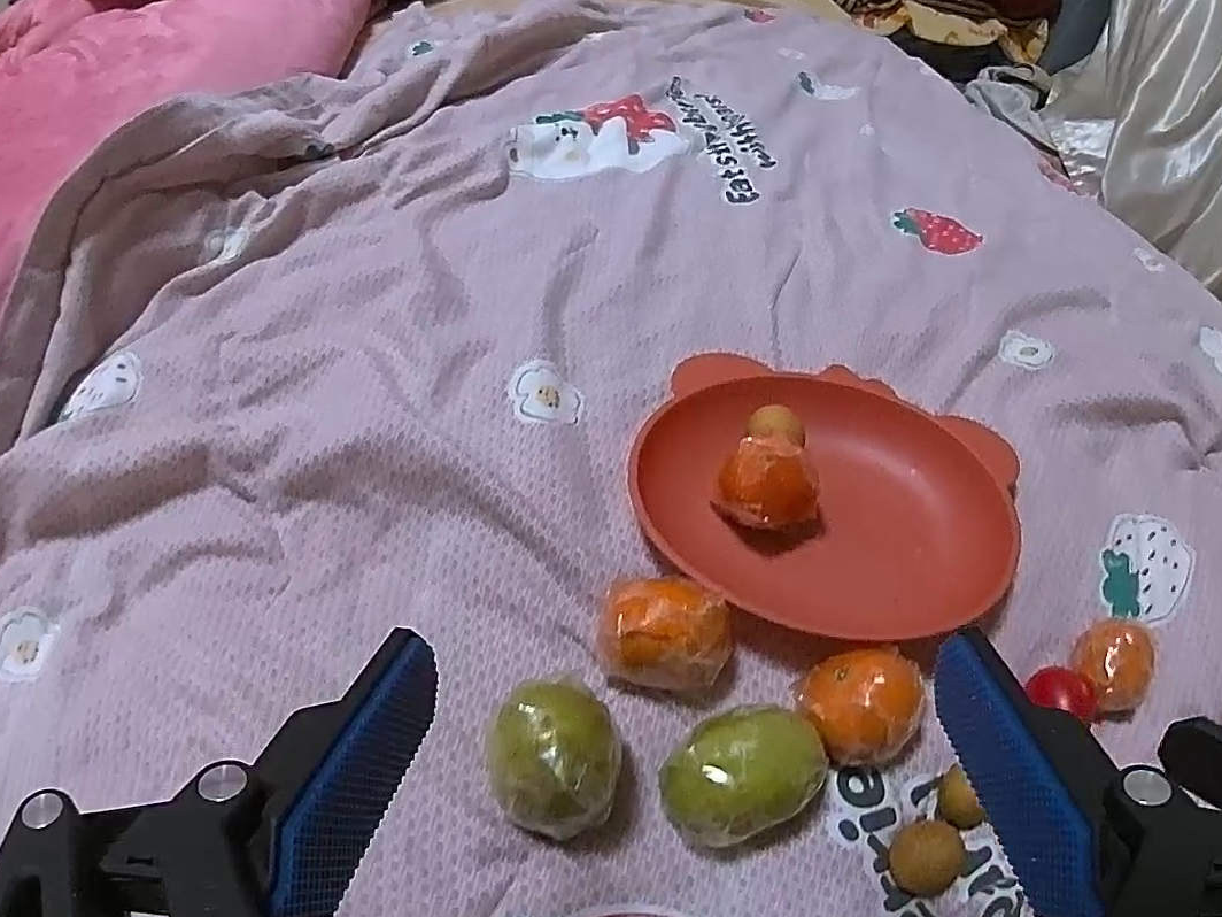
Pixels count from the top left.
After setting the jaws for the orange plate located at [914, 549] and then reaching for the green fruit located at [742, 773], is the jaw gap too narrow or too wide?
too wide
If this photo were flipped horizontally, which side of the red tomato located at [1068, 690] would the green fruit located at [742, 773] appear on, right or left?
right
Could a hand that only just wraps around the green fruit located at [742, 773] manage to wrap around the orange plate located at [914, 549]?
no
If the green fruit located at [742, 773] is struck on the side facing toward the red tomato located at [1068, 690], which way does it get knocked from the camera's view, left or right?
left
For a person standing where the camera is and facing the same way, which hand, left or right, is nearer to the orange plate located at [914, 549]?
right
